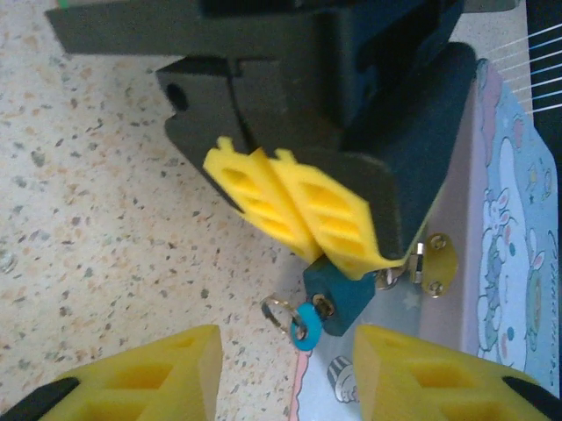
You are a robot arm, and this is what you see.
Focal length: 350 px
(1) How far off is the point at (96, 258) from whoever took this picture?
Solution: 108 millimeters.
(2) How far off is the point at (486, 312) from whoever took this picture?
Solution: 121 millimeters.
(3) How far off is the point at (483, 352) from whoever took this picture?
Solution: 118 millimeters.
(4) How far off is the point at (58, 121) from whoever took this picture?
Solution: 103 millimeters.
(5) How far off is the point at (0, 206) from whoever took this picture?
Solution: 93 millimeters.
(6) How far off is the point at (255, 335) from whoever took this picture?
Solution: 147 millimeters.
